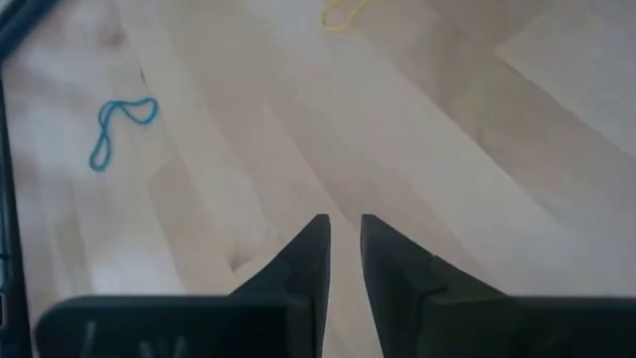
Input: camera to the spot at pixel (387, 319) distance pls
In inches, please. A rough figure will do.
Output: About 3 in.
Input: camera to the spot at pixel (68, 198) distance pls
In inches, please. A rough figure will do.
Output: About 14 in.
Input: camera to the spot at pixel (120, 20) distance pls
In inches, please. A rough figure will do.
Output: About 16 in.
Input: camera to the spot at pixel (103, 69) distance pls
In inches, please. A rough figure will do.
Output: About 15 in.
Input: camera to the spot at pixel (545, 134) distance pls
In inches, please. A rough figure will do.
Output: About 7 in.
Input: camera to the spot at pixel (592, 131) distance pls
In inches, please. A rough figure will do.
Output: About 7 in.
